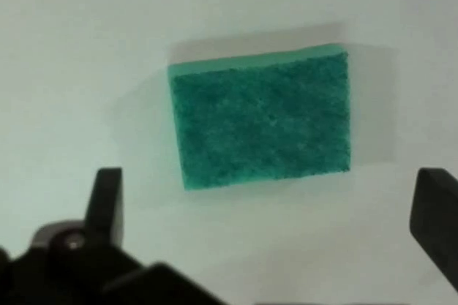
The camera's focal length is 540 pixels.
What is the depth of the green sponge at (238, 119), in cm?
27.2
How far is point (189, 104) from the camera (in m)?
0.266
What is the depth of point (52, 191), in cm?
28.3
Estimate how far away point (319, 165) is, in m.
0.278
